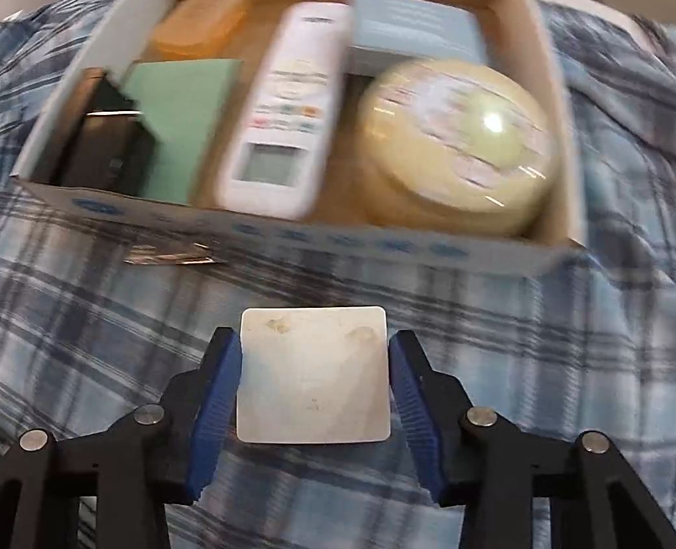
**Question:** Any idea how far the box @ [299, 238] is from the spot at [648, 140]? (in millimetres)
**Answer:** The distance from the box @ [299, 238] to the spot at [648, 140] is 217 mm.

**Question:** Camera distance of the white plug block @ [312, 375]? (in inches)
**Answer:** The distance between the lens and the white plug block @ [312, 375] is 5.0 in.

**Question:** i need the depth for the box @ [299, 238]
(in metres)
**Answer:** The distance from the camera to the box @ [299, 238] is 0.146 m.

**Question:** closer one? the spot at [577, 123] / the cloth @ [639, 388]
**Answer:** Comparing how far the spot at [577, 123] and the cloth @ [639, 388] are from the camera, the nearer is the cloth @ [639, 388].

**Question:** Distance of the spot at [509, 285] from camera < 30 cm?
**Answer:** yes

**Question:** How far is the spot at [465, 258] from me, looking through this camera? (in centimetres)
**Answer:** Relative to the camera, the spot at [465, 258] sits at a depth of 14.2 cm.

